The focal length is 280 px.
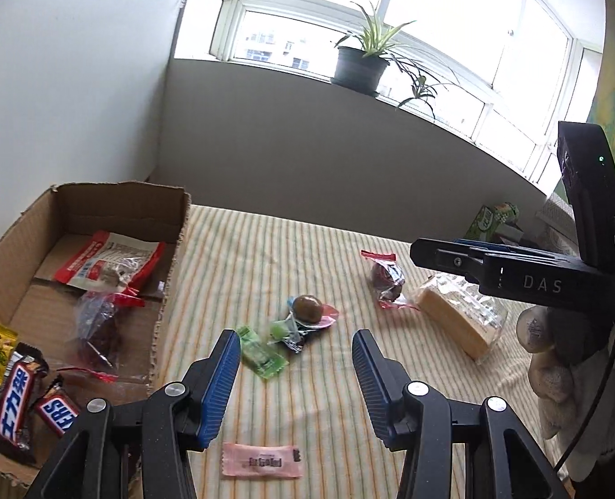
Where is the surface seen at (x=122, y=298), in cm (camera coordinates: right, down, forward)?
(-13.0, 3.3, 16.3)

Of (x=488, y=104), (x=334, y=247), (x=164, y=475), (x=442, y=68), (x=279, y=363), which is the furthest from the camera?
(x=488, y=104)

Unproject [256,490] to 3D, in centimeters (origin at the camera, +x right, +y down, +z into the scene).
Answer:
(-2.8, 14.0, 11.5)

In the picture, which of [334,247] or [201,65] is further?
[201,65]

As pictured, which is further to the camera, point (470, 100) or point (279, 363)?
point (470, 100)

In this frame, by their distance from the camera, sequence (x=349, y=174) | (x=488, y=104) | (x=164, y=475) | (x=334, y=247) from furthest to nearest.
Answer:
1. (x=488, y=104)
2. (x=349, y=174)
3. (x=334, y=247)
4. (x=164, y=475)

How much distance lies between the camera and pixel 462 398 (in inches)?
8.14

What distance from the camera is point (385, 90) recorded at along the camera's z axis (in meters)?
1.317

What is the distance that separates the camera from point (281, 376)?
19.0 cm

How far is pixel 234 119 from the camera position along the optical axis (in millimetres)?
643

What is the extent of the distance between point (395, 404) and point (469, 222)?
105.4 centimetres

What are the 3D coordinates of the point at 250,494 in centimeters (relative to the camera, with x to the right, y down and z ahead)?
(-3.1, 14.1, 11.1)

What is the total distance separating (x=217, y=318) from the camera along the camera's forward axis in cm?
21.3

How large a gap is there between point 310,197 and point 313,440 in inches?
27.97

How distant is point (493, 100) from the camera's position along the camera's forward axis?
51.17 inches

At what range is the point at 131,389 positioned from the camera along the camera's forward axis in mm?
136

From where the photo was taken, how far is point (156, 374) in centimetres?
10.5

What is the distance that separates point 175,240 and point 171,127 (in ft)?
1.742

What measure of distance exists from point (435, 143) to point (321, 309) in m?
0.732

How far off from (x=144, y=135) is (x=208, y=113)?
17.4cm

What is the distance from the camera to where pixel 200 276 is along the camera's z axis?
0.806 feet

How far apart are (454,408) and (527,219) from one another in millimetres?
1312

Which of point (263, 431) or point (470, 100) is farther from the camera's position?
point (470, 100)
